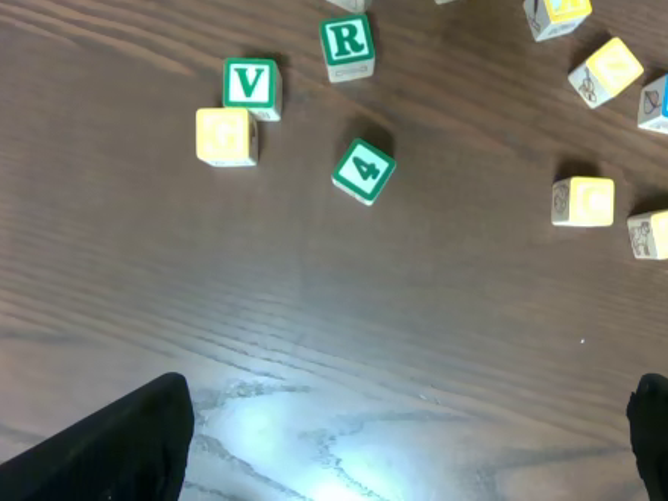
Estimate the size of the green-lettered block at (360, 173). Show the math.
Physical size ≈ 3.1 cm
Opposite edges: (349, 192), (377, 149)
Size in the image = sqrt((377 - 349)^2 + (192 - 149)^2) = 51 px
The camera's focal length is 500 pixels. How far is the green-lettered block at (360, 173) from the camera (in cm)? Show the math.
Distance from the camera = focal length * physical size / size in the image = 500 * 3.1 / 51 = 30.4 cm
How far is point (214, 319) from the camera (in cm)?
31.7
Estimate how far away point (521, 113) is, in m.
0.343
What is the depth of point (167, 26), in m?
0.320
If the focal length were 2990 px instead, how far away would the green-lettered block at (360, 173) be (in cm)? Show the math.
Distance from the camera = focal length * physical size / size in the image = 2990 * 3.1 / 51 = 181.7 cm
